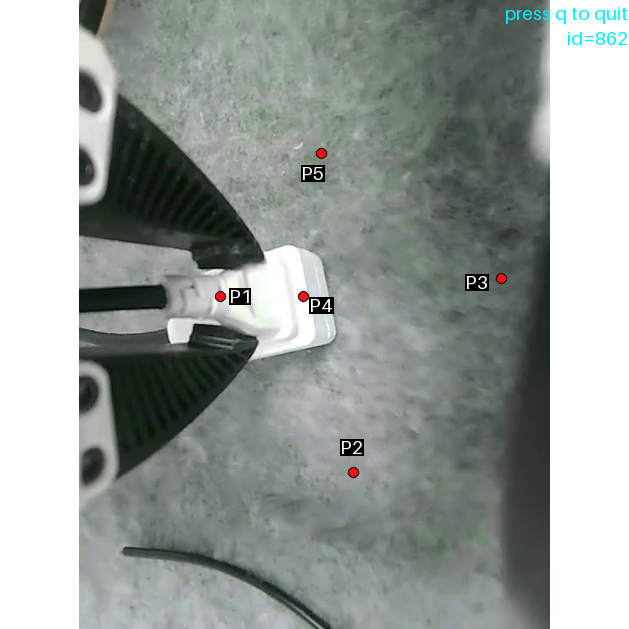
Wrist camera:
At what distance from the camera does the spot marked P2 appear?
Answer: About 139 mm.
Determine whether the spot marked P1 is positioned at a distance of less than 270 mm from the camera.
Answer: Yes.
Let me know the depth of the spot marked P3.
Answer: About 120 mm.
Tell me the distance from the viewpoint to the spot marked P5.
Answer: About 140 mm.
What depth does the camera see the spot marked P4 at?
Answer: About 124 mm.
